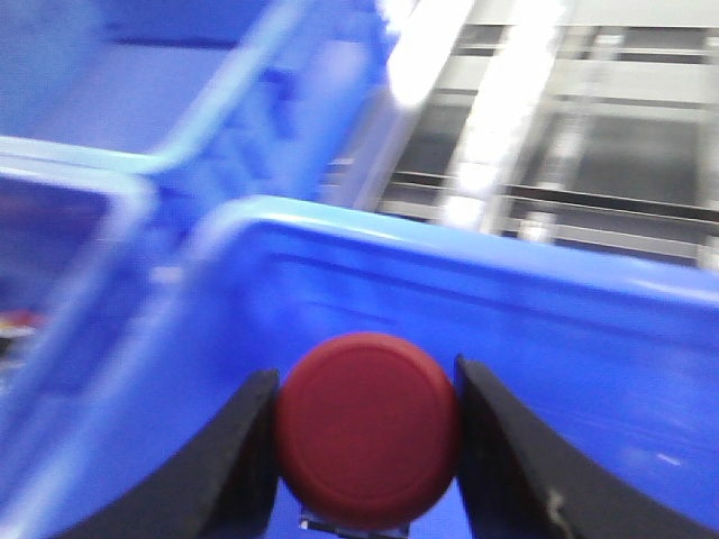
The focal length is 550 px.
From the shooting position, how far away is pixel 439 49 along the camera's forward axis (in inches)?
20.60

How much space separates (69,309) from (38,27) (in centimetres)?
50.6

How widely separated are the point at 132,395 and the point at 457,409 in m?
0.165

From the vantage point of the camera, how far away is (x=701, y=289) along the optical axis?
7.37 inches

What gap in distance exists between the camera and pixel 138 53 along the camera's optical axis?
2.154 ft

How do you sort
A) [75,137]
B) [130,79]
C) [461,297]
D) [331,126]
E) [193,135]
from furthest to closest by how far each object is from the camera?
1. [130,79]
2. [75,137]
3. [331,126]
4. [193,135]
5. [461,297]

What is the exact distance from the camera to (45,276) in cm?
44.6

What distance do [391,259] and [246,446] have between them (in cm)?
15.9

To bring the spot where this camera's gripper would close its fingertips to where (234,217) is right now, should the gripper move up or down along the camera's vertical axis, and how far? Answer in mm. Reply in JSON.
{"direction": "up", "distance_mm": 51}

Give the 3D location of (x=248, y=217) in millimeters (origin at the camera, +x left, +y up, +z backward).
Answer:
(54, 19, -259)

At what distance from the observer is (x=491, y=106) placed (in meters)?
0.478

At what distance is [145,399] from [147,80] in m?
0.487

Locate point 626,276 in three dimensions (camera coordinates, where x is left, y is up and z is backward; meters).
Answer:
(-0.093, -0.007, -0.196)

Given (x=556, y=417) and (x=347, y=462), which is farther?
(x=556, y=417)

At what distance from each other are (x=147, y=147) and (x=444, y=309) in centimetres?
39.7

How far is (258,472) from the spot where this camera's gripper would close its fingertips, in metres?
0.030

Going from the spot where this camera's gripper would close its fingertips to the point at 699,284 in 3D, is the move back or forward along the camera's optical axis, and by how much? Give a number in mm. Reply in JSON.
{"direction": "forward", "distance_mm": 71}

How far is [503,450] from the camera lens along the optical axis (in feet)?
0.271

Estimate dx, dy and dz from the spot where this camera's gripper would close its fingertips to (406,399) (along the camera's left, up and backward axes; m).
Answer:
(-0.007, 0.006, 0.018)

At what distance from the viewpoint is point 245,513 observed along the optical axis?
8.5 centimetres

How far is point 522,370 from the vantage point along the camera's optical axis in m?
0.289

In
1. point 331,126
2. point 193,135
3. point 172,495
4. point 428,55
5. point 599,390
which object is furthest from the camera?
point 428,55

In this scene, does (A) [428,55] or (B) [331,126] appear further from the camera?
(A) [428,55]

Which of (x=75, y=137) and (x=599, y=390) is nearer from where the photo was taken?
(x=599, y=390)

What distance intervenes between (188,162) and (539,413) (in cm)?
25.0

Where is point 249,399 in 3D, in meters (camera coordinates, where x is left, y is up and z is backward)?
(0.020, -0.025, -0.098)

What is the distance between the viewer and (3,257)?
43.7 cm
